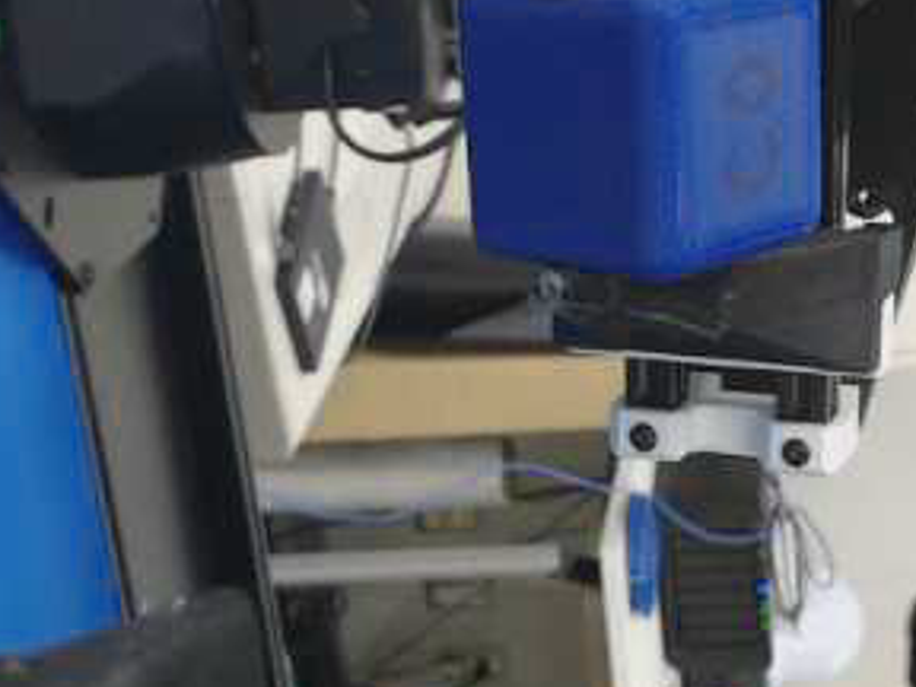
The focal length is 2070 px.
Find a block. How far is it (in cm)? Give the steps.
Location: (650, 119)
Edges: (469, 122), (822, 122)
Span in the image = 822 - 469 = 353 px
True span ~ 5.2 cm
Distance = focal length * true span / span in the image = 2070 * 5.2 / 353 = 30.5 cm
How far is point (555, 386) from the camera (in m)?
3.256
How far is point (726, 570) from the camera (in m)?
3.116
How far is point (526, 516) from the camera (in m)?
3.407
